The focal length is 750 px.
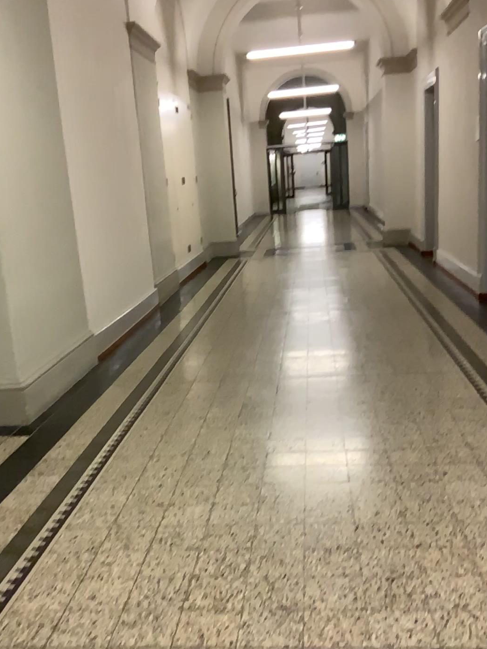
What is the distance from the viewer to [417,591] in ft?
8.12

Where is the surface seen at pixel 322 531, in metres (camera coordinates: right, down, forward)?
(0.31, 0.82, 2.93)

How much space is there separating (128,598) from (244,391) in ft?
7.96

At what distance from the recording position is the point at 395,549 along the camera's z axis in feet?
9.07

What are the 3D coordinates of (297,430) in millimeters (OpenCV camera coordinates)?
(298, 584, 4108)

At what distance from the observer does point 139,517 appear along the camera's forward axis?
3143 millimetres

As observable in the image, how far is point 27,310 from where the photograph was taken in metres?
4.74

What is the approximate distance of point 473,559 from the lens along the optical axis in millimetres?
2646

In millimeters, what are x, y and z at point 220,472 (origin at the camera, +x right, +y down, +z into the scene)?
(-112, 714, 3583)

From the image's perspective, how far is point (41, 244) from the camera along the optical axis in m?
4.95

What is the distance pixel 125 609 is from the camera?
2.46 m

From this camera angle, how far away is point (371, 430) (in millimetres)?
4058

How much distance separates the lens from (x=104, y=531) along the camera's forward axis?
303cm
